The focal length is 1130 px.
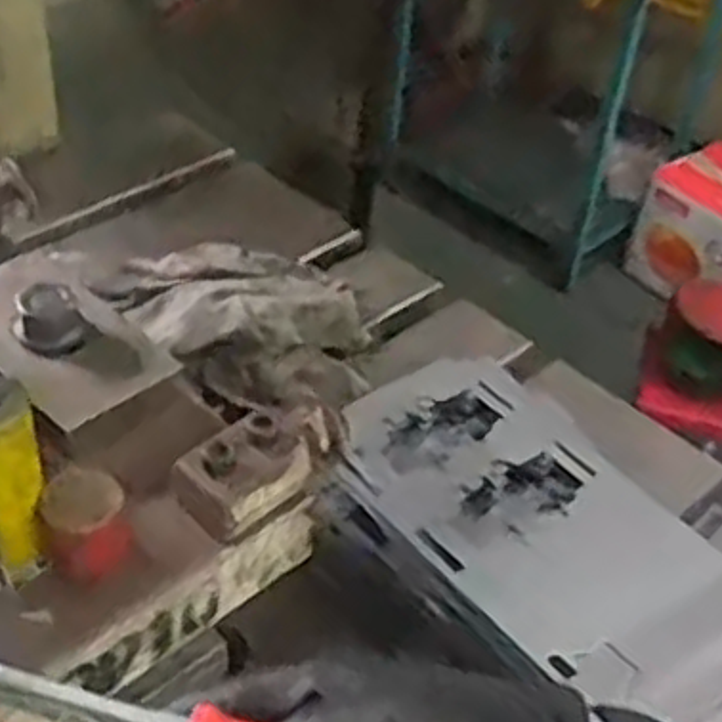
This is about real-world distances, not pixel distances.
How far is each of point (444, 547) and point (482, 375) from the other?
15.7 centimetres

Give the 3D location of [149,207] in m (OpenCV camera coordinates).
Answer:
(-0.203, -0.148, 1.072)

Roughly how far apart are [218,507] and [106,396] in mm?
107

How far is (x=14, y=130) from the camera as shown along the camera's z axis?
1.055 metres

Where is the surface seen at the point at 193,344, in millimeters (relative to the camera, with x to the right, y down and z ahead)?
(-125, -13, 841)

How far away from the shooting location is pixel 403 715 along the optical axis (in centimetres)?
36.2

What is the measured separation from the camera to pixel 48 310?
645mm

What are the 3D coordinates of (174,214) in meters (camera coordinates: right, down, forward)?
(-0.181, -0.142, 1.083)

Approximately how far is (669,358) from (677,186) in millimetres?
1598

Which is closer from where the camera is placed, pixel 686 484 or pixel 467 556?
pixel 467 556

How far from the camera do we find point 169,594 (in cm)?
56.8

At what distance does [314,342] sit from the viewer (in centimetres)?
84.2

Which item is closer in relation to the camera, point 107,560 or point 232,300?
point 107,560

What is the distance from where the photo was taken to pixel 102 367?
64.4 cm

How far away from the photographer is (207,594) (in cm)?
59.4

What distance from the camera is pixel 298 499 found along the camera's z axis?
0.597 m

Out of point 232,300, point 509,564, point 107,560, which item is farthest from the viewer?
point 232,300

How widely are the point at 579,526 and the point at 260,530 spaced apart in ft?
0.651

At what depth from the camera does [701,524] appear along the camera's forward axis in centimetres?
85.5

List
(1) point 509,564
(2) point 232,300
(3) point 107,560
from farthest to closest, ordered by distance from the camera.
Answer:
(2) point 232,300
(1) point 509,564
(3) point 107,560

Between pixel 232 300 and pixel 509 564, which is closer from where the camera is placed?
pixel 509 564

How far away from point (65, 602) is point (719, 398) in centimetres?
86.1

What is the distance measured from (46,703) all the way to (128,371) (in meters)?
0.278
